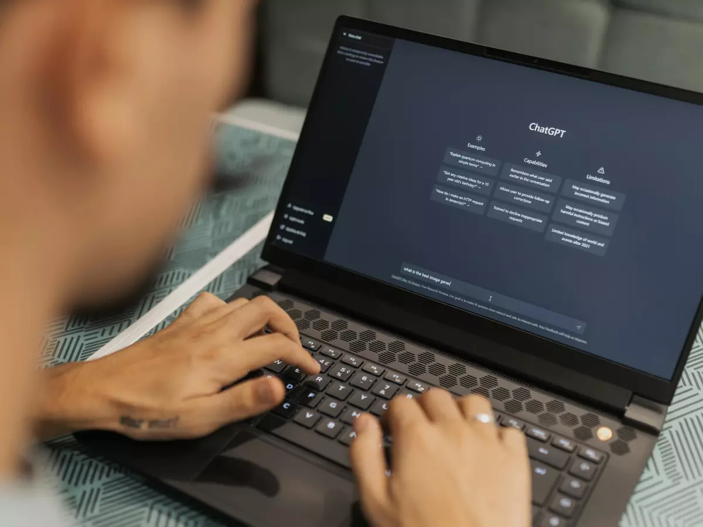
Looking through the camera, the speaker grille near (x=457, y=375) is about 72.3 cm away.
The camera sees the spot at pixel (x=509, y=171) at a depth of 73.4 cm.
Relative to the camera, the spot at pixel (x=692, y=138) sits at a depth of 68.8 cm.
Straight-line distance, the spot at pixel (x=547, y=329) to the speaker grille near (x=457, y=375): 7.4 cm.
The spot at pixel (x=183, y=12) sits 43.2 cm from the camera.
Between the spot at pixel (x=509, y=171) and the spot at pixel (x=692, y=138), the distance is 13.1 cm.
The distance from the camera to the spot at pixel (x=547, y=329) is 72.1 cm.
